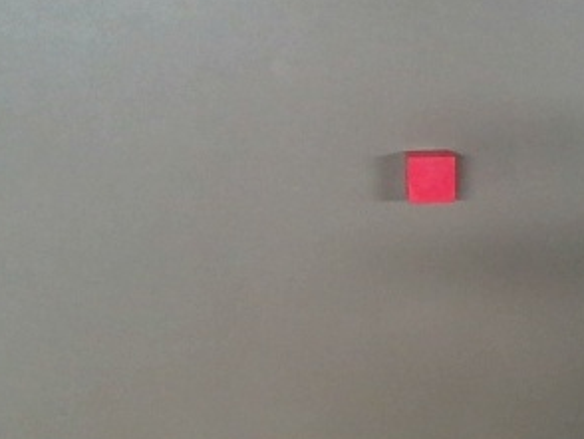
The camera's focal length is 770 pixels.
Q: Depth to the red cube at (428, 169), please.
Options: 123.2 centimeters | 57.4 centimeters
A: 57.4 centimeters
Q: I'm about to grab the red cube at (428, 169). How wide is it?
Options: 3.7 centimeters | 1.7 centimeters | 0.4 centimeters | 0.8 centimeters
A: 3.7 centimeters
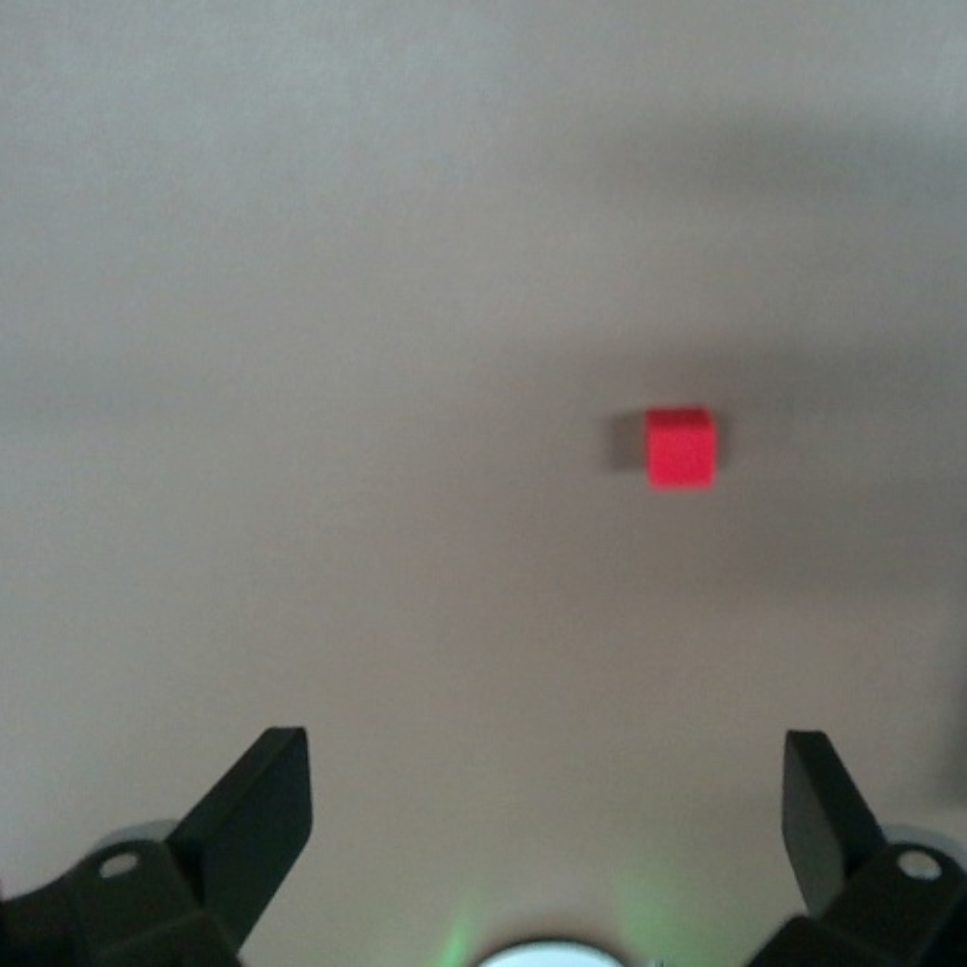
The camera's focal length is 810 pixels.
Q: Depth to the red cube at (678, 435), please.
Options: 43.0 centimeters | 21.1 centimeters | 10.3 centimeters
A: 43.0 centimeters
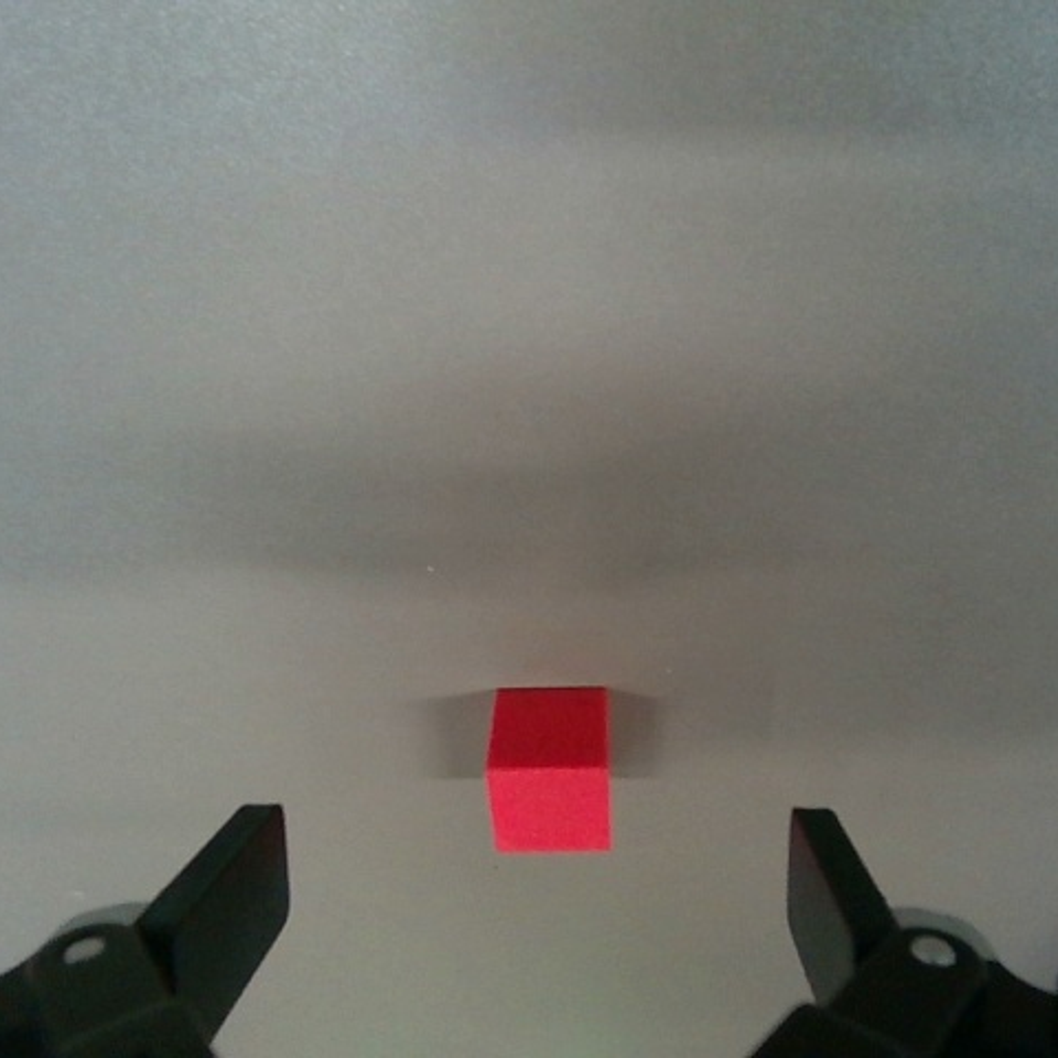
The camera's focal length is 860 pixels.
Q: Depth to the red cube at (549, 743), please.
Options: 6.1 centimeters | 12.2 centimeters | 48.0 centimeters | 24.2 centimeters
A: 24.2 centimeters
